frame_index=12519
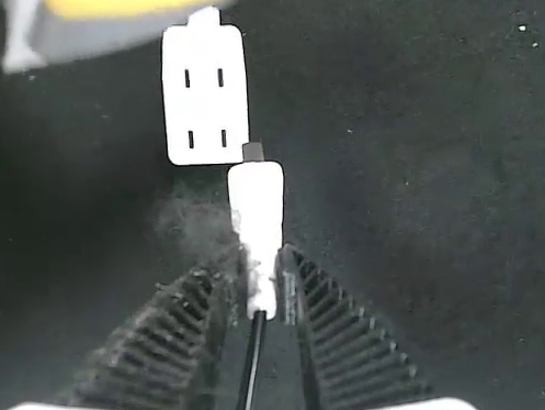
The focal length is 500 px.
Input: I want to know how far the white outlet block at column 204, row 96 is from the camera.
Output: Maybe 17.7 cm.
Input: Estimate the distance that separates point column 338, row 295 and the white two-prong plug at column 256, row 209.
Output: They're about 3.5 cm apart.
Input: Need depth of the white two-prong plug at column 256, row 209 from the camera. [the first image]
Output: 13.2 cm or so.
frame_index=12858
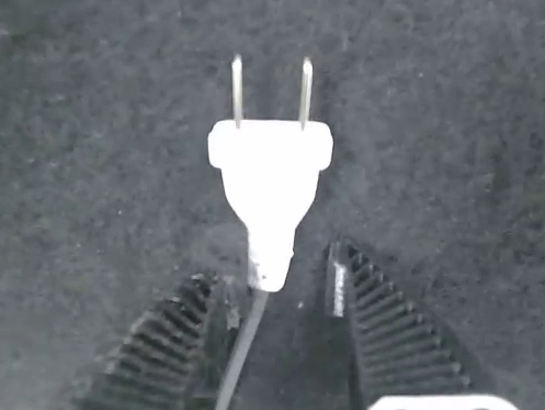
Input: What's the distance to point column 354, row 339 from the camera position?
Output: 9.4 cm or so.
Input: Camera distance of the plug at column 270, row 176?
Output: Its depth is about 10.7 cm.
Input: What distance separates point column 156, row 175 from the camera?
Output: Looks like 11.1 cm.
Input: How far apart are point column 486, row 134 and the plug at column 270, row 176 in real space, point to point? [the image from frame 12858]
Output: The distance is about 5.0 cm.
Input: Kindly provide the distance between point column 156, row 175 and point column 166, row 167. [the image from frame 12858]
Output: Approximately 0.3 cm.
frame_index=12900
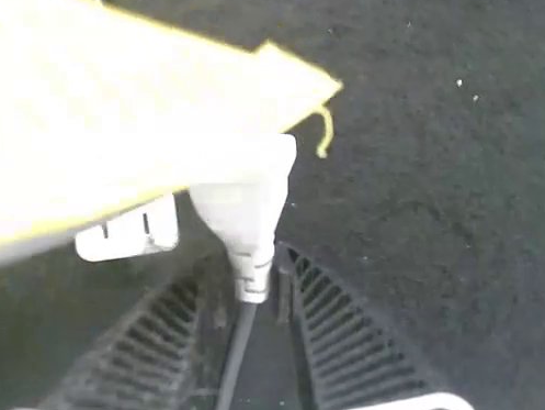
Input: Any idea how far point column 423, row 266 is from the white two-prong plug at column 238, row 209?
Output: roughly 10.3 cm
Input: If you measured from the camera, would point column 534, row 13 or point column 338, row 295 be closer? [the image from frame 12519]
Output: Point column 338, row 295.
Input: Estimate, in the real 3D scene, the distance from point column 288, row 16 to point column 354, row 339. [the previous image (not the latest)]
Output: It's about 6.5 cm.
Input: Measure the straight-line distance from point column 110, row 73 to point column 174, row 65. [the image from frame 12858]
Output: Straight line: 1.3 cm.
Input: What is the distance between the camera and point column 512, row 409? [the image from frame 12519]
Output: Somewhere near 23.3 cm.
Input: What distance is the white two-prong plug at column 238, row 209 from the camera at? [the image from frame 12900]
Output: Close to 10.8 cm.
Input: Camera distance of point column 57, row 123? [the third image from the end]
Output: Looks like 19.6 cm.
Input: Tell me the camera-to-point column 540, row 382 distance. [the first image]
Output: 23.1 cm from the camera.
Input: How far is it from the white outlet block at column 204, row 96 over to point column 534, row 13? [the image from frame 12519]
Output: Somewhere around 13.4 cm.
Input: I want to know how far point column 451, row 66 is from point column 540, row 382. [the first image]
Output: Close to 15.2 cm.
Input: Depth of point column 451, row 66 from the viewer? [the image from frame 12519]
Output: Roughly 19.7 cm.
